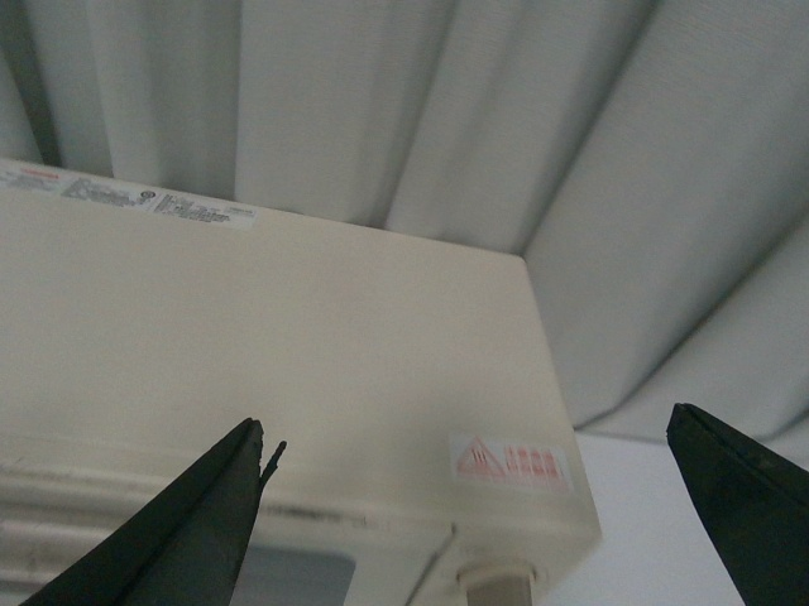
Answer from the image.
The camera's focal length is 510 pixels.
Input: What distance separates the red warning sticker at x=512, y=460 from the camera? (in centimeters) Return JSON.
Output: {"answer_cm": 22}
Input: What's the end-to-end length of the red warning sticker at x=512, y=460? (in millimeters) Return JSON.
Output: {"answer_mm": 55}
